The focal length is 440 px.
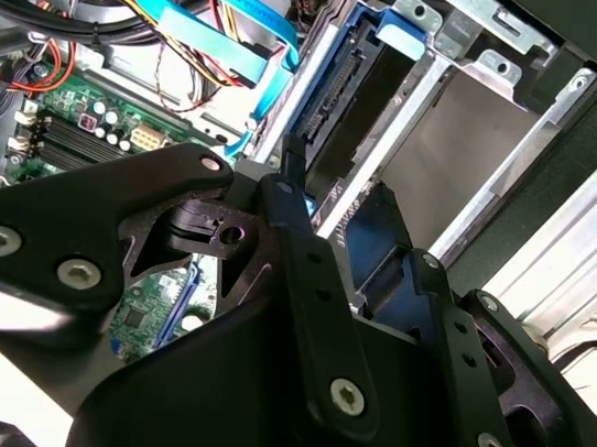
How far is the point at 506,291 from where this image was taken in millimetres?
401

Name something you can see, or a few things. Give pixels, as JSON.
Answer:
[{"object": "flat blue cable", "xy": [214, 36]}]

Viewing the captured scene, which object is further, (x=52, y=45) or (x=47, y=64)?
(x=47, y=64)

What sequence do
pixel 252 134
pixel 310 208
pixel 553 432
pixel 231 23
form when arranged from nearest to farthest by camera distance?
1. pixel 553 432
2. pixel 310 208
3. pixel 231 23
4. pixel 252 134

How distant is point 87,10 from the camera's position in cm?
26.1

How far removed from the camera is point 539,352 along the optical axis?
0.109 meters

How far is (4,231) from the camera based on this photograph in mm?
66

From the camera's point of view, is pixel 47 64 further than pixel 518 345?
Yes

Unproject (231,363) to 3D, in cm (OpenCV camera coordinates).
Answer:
(-1.1, 2.2, 7.0)

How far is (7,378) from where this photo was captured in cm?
6.2

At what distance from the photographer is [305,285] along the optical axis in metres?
0.083

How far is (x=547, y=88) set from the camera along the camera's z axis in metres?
0.143

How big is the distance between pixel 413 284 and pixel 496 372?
0.030 meters

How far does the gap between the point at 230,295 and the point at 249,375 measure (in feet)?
0.141

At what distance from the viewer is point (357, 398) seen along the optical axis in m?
0.065

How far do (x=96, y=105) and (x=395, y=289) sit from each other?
0.254 metres

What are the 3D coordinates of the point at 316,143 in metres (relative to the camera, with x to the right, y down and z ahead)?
(0.007, -0.031, 0.170)

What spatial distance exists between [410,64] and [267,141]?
62mm
